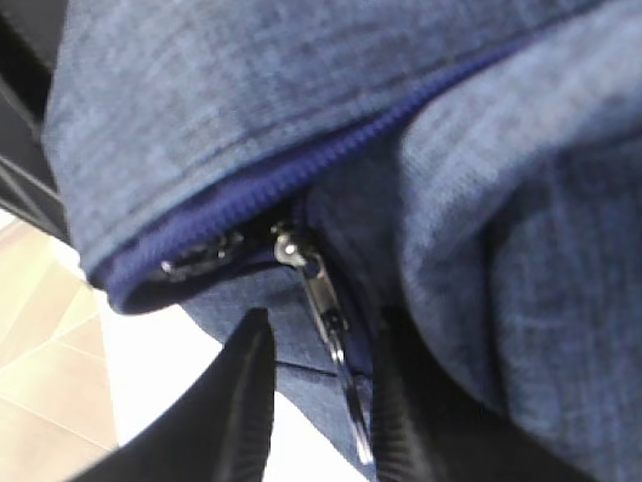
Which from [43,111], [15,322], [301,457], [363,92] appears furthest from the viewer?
[15,322]

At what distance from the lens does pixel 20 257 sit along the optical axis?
1.693 meters

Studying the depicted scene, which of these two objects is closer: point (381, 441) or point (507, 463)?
point (507, 463)

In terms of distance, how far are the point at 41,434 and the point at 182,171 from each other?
4.947 feet

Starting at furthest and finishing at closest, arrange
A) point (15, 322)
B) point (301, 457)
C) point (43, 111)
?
1. point (15, 322)
2. point (301, 457)
3. point (43, 111)

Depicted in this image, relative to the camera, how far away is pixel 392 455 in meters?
0.099

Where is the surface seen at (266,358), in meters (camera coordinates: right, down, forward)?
(-0.010, 0.021, 0.106)

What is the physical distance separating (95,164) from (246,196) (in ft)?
0.082

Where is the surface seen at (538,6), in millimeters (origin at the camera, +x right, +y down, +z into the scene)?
(26, -28, 70)

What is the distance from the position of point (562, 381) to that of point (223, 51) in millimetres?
61

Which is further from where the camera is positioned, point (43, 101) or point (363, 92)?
point (43, 101)

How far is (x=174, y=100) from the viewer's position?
0.072m

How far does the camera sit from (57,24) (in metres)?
0.115

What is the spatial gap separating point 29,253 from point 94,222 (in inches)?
70.32

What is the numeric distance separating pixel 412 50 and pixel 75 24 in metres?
0.050

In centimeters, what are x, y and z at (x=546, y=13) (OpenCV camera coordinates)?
(2.7, -2.7, 7.0)

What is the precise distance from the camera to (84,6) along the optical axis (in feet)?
0.279

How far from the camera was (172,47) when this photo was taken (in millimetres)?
73

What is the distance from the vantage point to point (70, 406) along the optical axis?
1.373 m

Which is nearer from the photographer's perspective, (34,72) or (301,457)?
(34,72)

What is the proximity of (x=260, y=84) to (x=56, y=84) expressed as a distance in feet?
0.136

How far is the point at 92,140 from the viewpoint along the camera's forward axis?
0.267 feet

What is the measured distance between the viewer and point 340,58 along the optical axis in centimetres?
6.9
